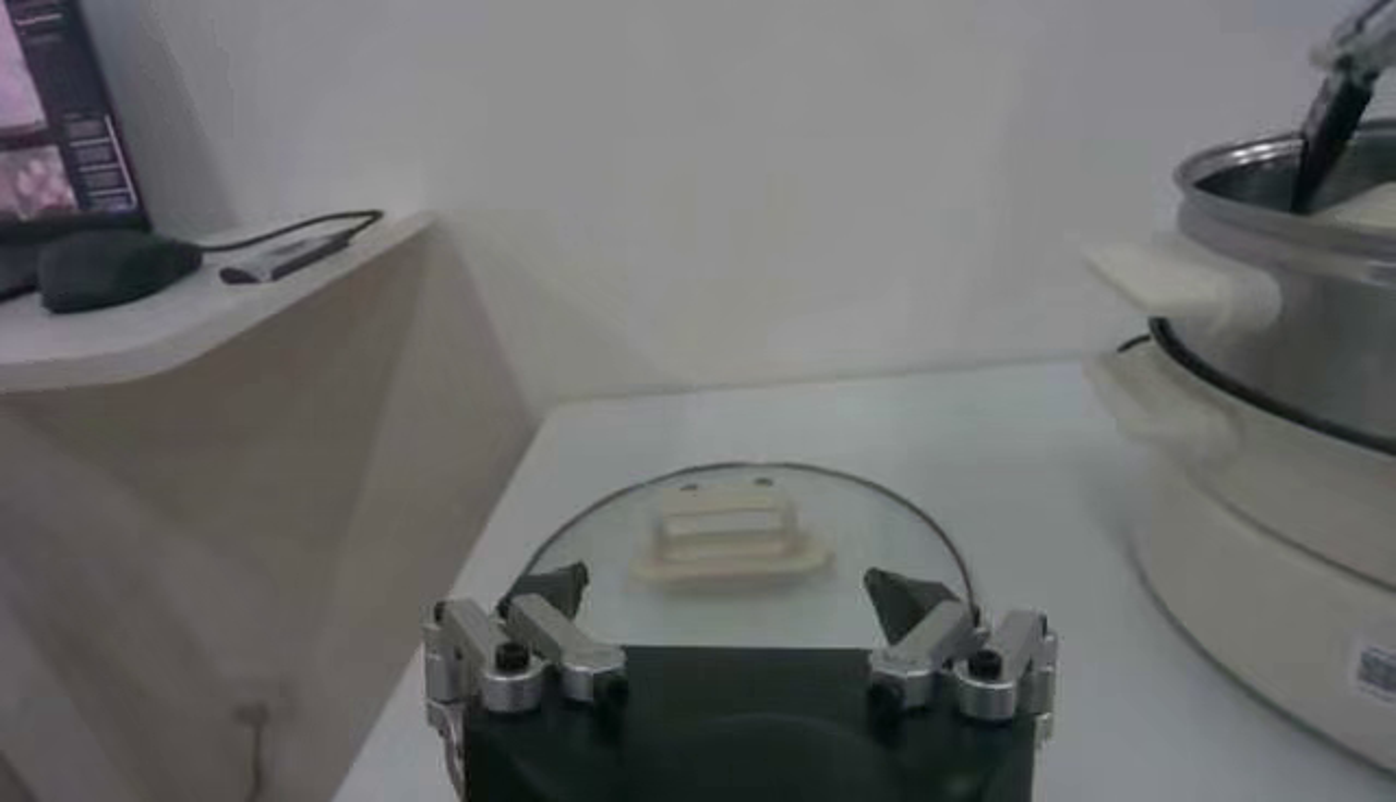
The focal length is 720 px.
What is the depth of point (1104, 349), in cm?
64.2
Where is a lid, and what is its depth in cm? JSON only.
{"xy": [729, 552], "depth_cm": 41.2}
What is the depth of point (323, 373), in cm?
72.7
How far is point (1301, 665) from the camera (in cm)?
29.5
